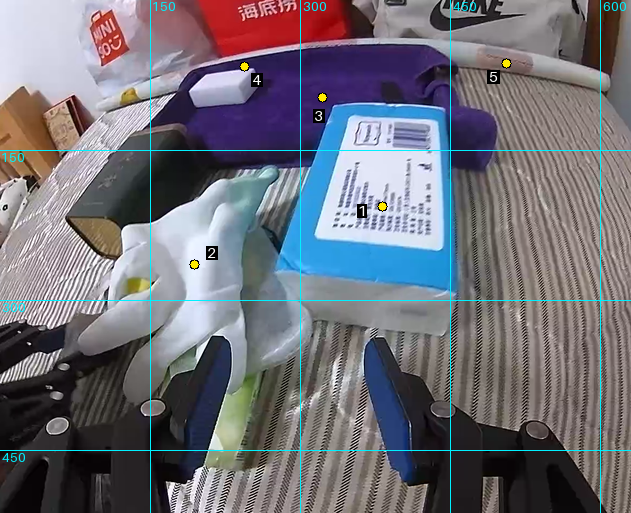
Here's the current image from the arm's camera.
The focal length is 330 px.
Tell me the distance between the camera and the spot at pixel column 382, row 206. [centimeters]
17.0
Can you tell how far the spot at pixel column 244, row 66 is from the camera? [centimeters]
41.1
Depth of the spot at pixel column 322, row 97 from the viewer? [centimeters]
35.7
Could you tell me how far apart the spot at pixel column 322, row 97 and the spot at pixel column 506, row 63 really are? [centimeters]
26.4
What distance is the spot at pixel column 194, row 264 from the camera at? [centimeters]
18.7
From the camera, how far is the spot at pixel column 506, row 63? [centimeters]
34.0
